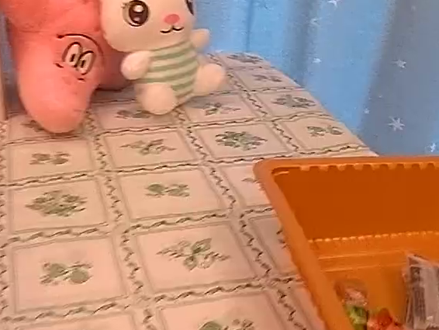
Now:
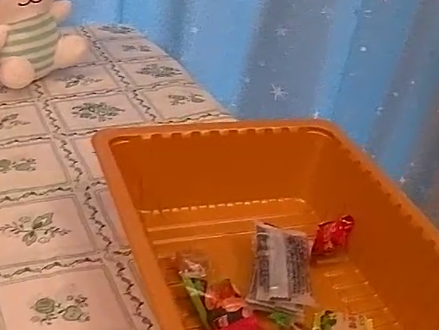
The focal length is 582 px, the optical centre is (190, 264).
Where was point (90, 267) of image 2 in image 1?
[252, 293]
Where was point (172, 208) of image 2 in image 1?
[324, 238]
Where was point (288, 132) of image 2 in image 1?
[433, 167]
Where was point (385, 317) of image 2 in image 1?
out of view
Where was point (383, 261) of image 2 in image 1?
out of view
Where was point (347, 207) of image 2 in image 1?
out of view
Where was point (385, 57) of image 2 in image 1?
out of view
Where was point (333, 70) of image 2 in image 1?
out of view
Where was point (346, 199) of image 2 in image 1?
out of view
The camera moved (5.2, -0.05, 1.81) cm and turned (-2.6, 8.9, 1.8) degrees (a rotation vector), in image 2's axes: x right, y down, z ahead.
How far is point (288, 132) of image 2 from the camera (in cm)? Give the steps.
Same point in image 1: (433, 167)
Lens distortion: too large to triangulate
Depth by eye ≈ 48.4 cm
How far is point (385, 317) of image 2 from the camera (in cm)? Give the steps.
Same point in image 1: out of view, so can't triangulate
Depth by eye ≈ 41.1 cm
